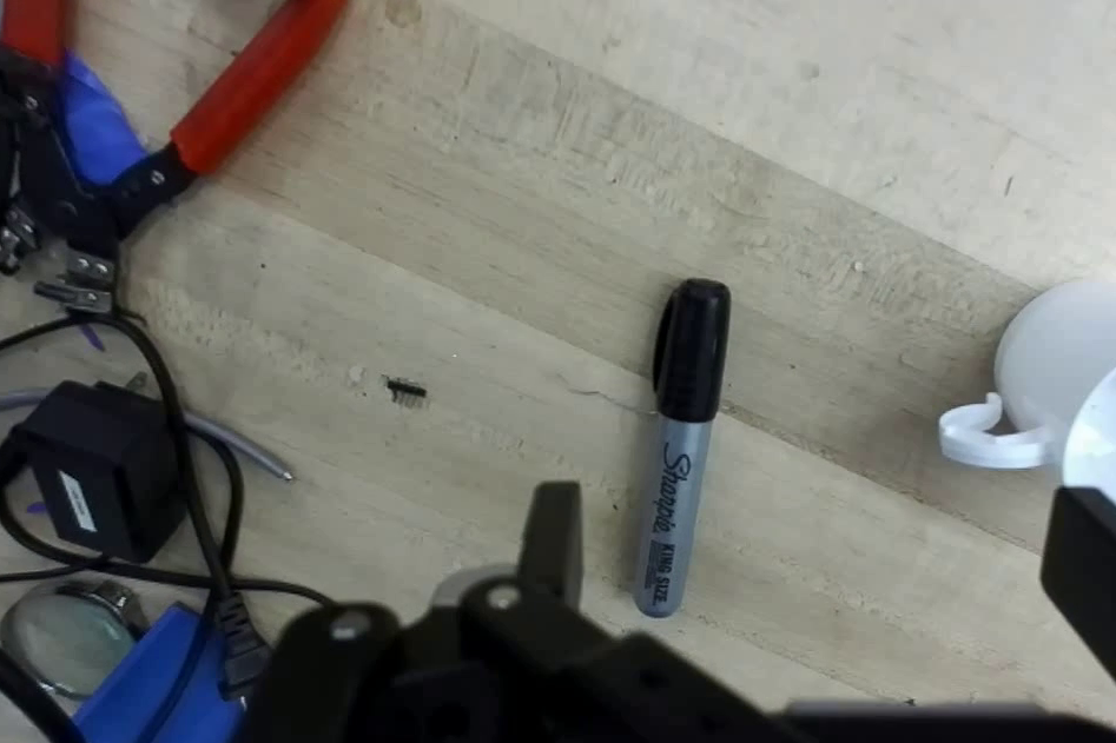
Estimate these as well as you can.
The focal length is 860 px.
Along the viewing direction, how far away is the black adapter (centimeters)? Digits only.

30.9

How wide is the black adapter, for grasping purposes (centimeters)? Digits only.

7.2

